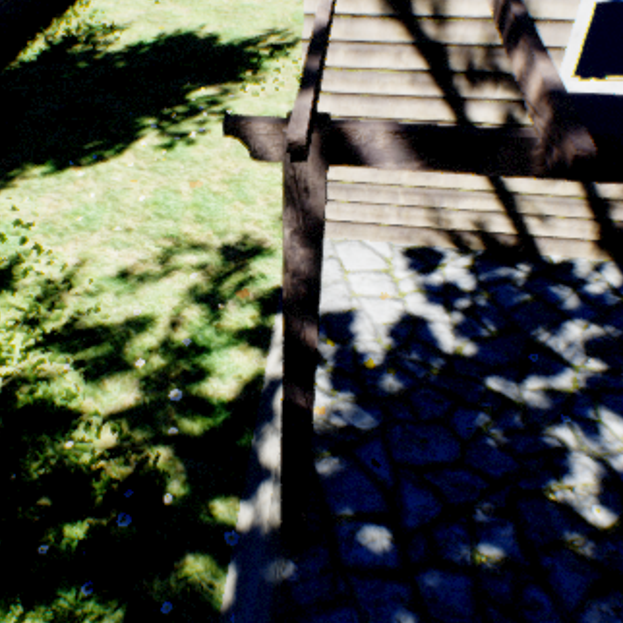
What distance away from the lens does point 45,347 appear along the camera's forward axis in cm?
519

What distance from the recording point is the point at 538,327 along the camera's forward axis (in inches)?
226

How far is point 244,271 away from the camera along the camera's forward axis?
6.10 metres

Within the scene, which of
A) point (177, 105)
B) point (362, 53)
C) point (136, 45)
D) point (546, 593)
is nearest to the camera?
point (546, 593)

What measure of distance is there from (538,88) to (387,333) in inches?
142

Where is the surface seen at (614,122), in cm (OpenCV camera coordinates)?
(392, -252, 837)

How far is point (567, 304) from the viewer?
5.96m

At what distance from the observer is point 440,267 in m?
6.24

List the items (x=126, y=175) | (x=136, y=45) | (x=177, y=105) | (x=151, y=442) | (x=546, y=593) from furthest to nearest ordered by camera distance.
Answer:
(x=136, y=45) > (x=177, y=105) > (x=126, y=175) > (x=151, y=442) > (x=546, y=593)

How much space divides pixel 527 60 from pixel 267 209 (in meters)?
4.73

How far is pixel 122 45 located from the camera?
1003 cm

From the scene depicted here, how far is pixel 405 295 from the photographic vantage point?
235 inches

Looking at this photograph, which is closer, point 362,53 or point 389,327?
point 362,53

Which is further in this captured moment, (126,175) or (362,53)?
(126,175)

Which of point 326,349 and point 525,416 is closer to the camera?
point 525,416

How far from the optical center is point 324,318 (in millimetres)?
5702

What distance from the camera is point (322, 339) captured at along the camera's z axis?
552 cm

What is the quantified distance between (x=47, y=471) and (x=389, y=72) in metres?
4.18

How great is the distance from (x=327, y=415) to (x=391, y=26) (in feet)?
10.3

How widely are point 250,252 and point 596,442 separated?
339cm

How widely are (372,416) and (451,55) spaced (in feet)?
9.80

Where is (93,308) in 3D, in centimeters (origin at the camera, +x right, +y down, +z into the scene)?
(-203, -4, 558)

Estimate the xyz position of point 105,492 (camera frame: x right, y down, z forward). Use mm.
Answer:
(-1455, 1242, 4361)
